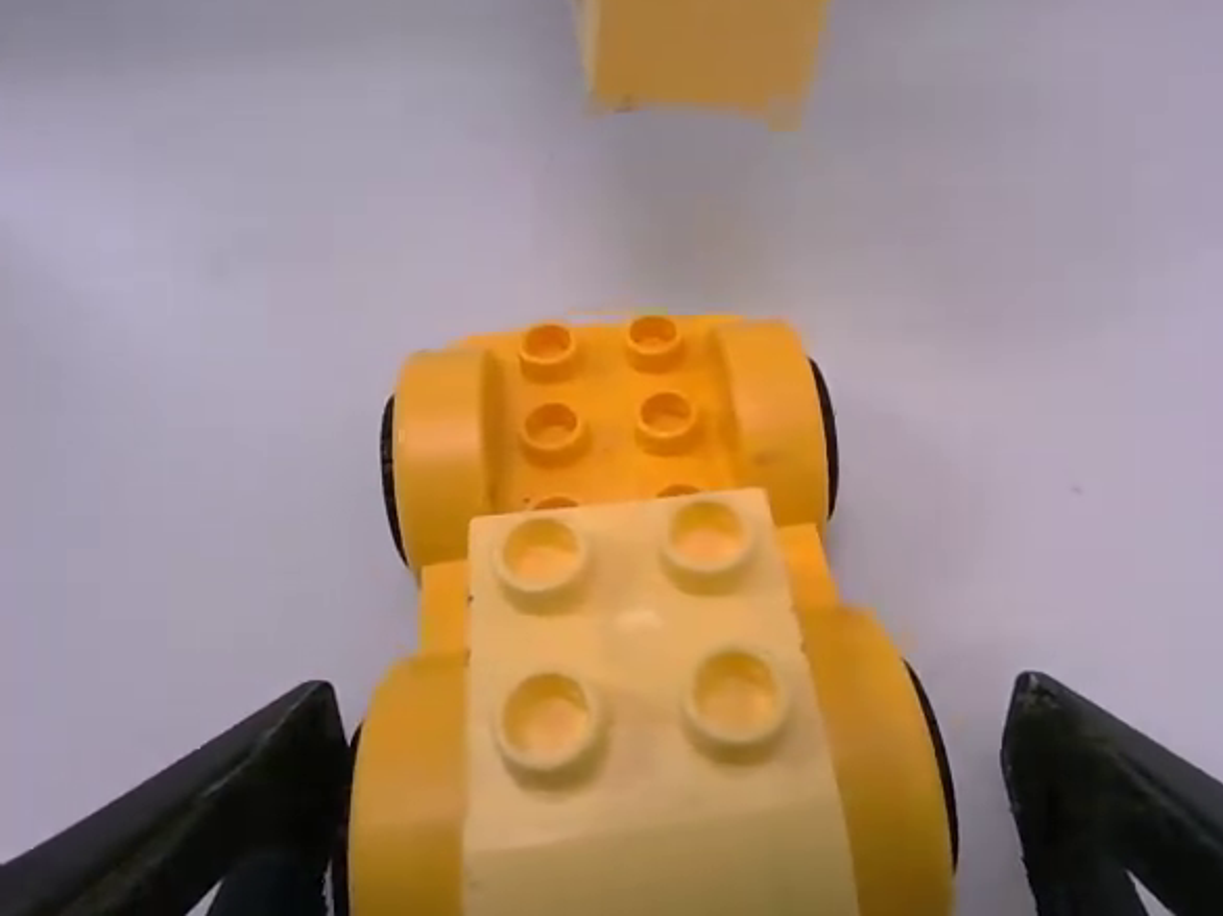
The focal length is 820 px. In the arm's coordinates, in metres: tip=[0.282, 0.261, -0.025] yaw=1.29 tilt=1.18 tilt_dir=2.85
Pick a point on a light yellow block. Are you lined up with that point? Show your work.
Light yellow block: at (637, 727)
Where the gripper would land if it went straight down: (676, 724)
Error right in the picture ≈ -0.004 m
Error up in the picture ≈ -0.009 m
Picture right, in the arm's axes = (cos(yaw), sin(yaw)) = (cos(1.29), sin(1.29)) = (0.277, 0.961)
Picture up, in the arm's axes = (-sin(yaw), cos(yaw)) = (-0.961, 0.277)
Move = error right · picture right + error up · picture up = -0.004 · (0.277, 0.961) + (-0.009) · (-0.961, 0.277) = (0.008, -0.006) m
New position = tip + move = (0.282, 0.261) + (0.008, -0.006) = (0.290, 0.255) m
Length of the move = √(0.008² + (-0.006)²) = 0.010 m
Lined up (within 0.02 m)? 0.010 < 0.02, so yes
